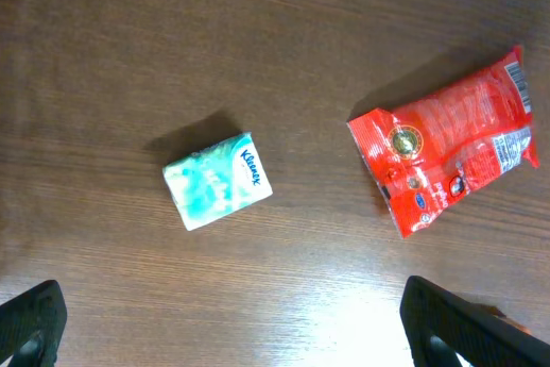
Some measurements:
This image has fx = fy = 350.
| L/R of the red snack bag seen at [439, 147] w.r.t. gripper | right |
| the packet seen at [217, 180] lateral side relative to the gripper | left |
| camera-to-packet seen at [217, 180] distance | 10 in |
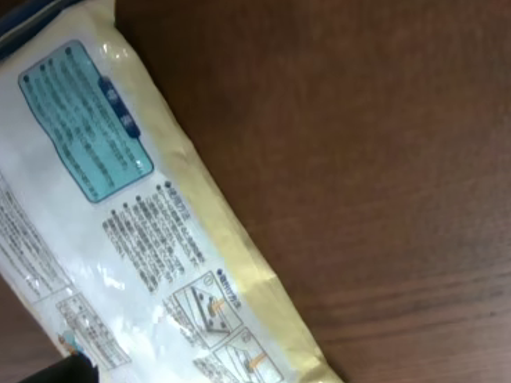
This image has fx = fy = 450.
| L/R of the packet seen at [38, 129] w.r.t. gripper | left |
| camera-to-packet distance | 7 in |
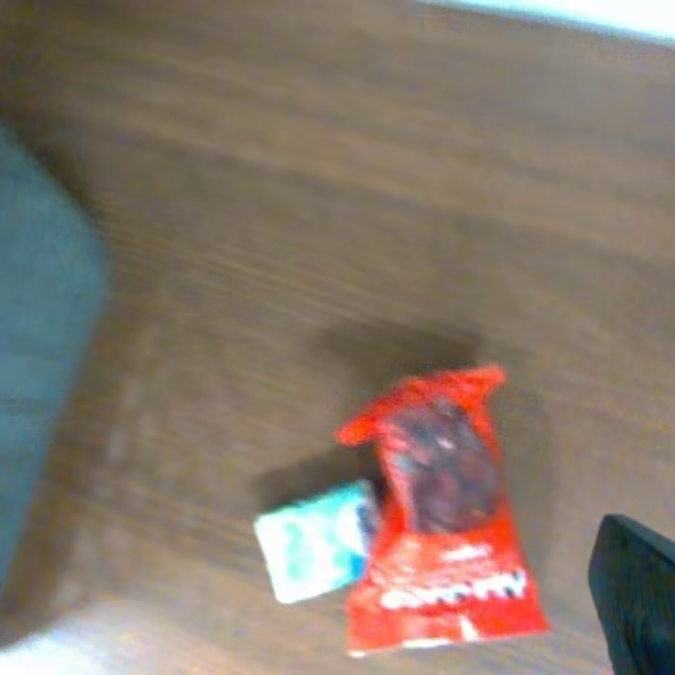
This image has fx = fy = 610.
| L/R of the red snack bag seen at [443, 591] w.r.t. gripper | right |
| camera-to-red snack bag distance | 13 in |
